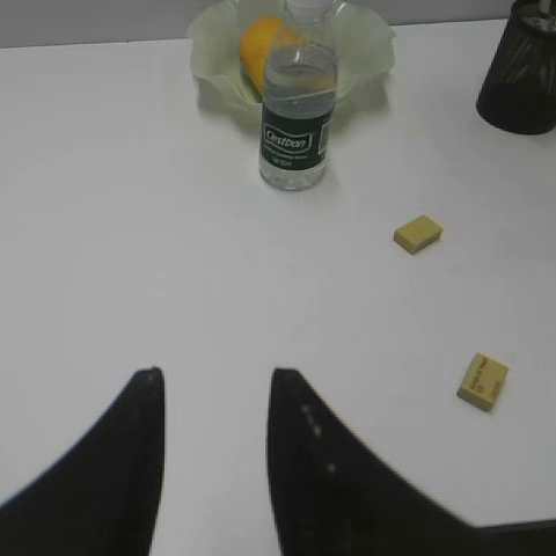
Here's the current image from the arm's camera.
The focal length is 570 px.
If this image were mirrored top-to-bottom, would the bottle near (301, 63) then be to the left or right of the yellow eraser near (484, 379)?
left
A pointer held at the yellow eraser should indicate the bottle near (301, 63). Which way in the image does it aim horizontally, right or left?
left
